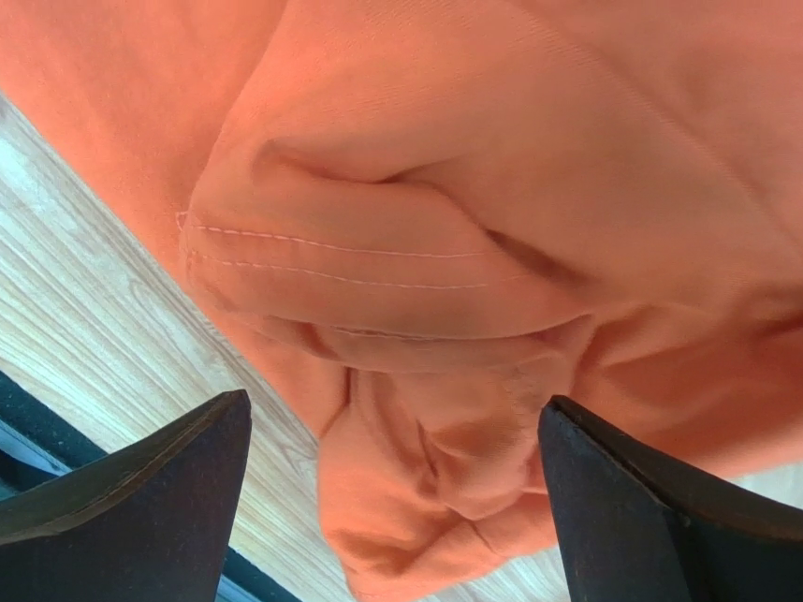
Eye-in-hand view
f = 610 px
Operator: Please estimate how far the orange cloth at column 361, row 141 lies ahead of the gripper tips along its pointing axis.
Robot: Roughly 2.9 cm.
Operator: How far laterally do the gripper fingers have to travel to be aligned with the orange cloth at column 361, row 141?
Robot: I'd say 0.6 cm to the left.
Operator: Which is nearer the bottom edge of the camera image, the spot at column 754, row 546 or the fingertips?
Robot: The spot at column 754, row 546 is nearer the bottom of the camera image than the fingertips.
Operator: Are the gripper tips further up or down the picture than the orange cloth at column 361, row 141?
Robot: In the picture, the gripper tips appear further down.
